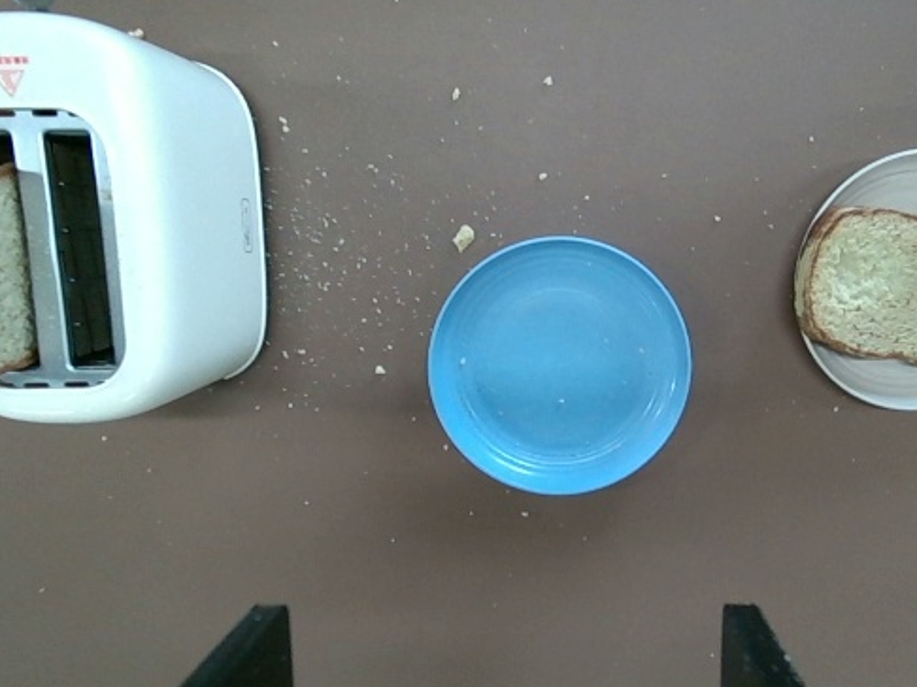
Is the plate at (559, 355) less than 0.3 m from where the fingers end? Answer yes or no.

no

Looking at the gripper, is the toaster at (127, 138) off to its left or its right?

From the hand's current position, the toaster at (127, 138) is to the left.

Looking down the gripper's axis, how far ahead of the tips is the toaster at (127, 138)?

The remaining forward travel before the fingers are even with the toaster at (127, 138) is 0.232 m.

